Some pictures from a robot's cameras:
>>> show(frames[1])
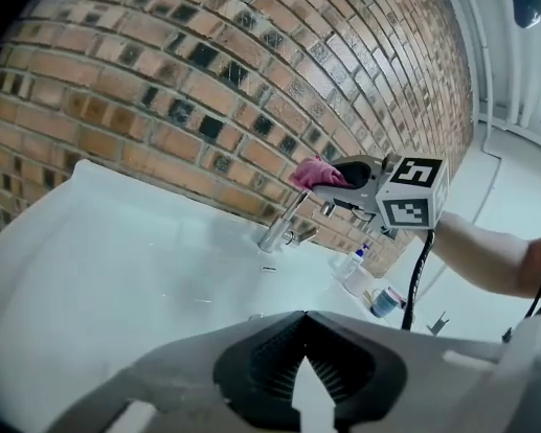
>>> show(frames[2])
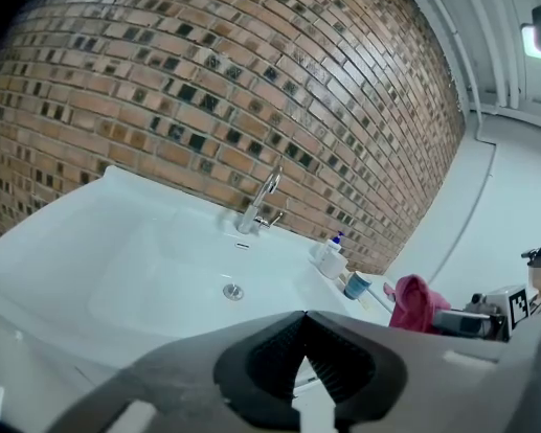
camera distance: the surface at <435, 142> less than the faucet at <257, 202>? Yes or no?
No
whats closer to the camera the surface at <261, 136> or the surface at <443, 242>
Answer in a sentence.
The surface at <261, 136> is the nearer one.
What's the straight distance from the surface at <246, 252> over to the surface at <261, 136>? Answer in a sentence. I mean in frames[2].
My estimate is 39.5 cm.
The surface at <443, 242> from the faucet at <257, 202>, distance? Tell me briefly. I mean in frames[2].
Approximately 136.5 cm.
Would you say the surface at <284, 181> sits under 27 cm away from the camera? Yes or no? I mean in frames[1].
No
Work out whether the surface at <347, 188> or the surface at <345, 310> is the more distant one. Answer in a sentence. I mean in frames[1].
That's the surface at <345, 310>.
